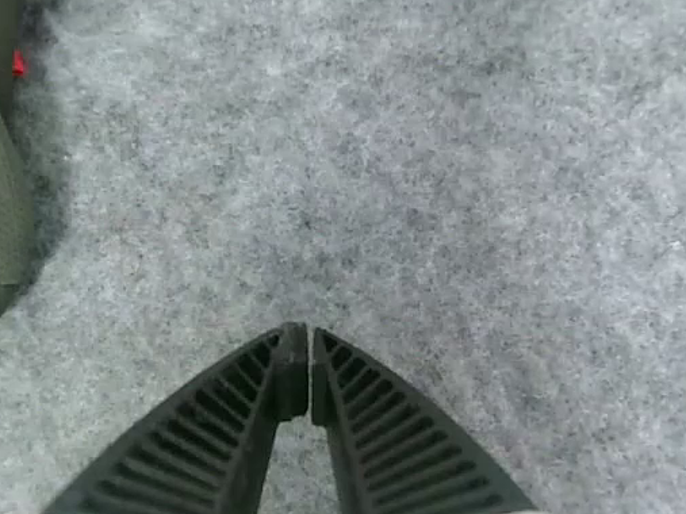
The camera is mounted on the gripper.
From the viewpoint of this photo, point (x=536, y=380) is 137 mm away.
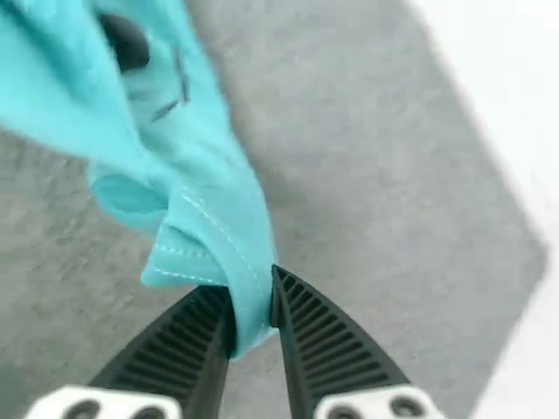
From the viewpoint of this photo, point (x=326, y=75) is 362 mm away.
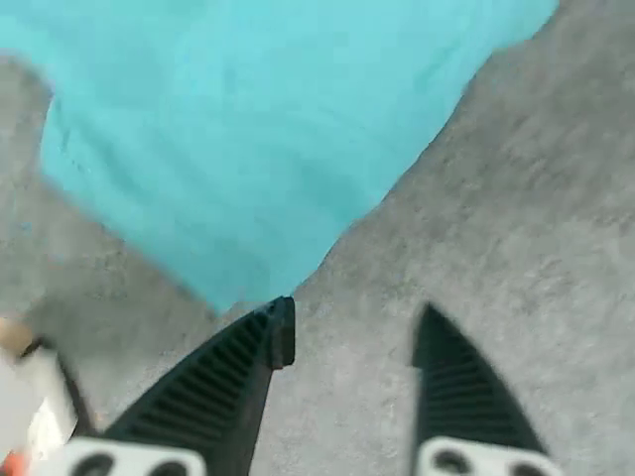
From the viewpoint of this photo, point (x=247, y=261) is 228 mm away.
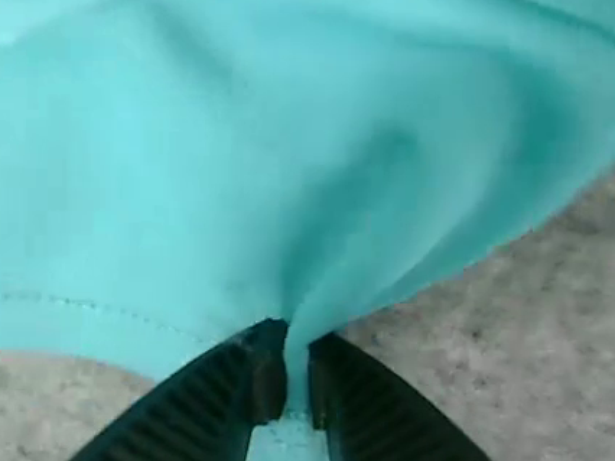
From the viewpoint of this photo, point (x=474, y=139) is 97 mm away.
